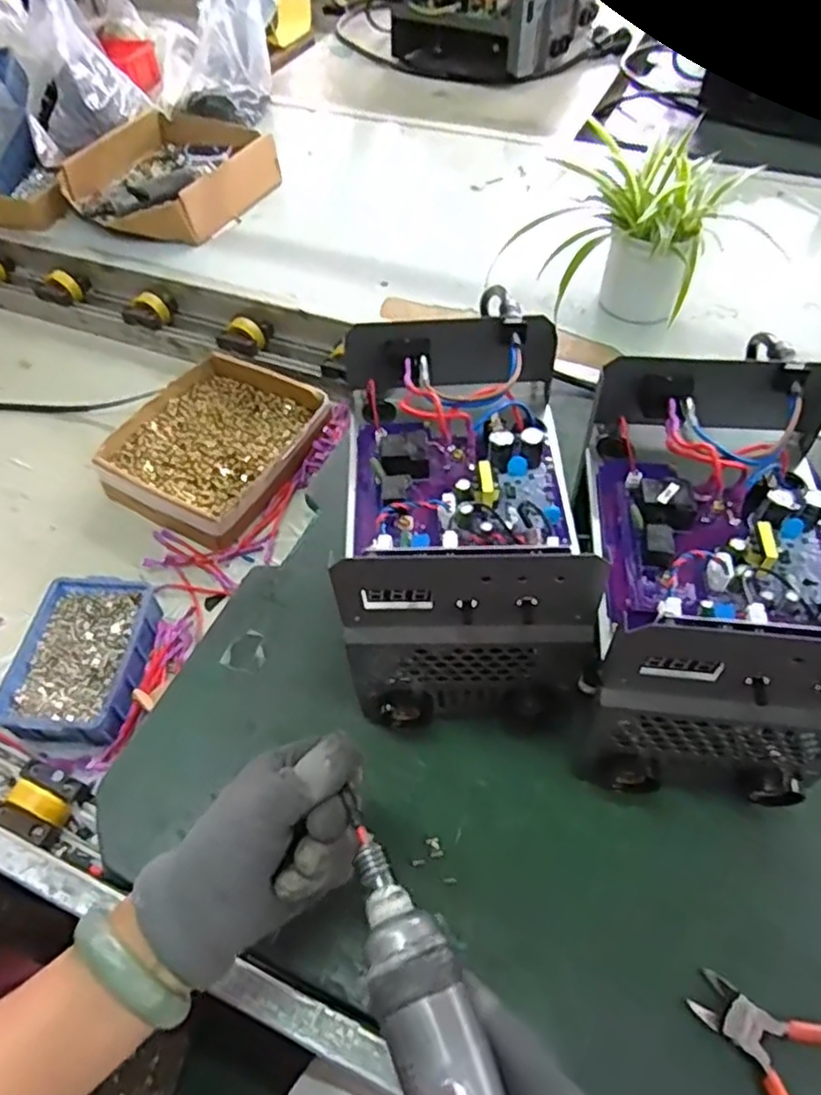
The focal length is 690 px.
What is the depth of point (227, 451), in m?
0.75
